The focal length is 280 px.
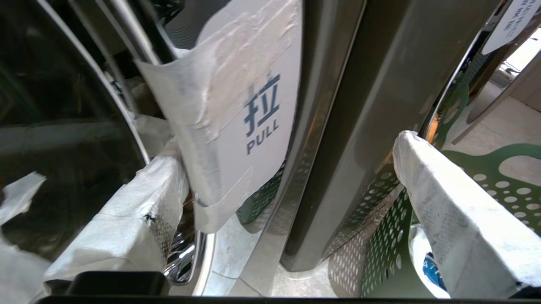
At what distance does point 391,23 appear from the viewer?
158mm

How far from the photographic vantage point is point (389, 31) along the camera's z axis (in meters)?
0.16
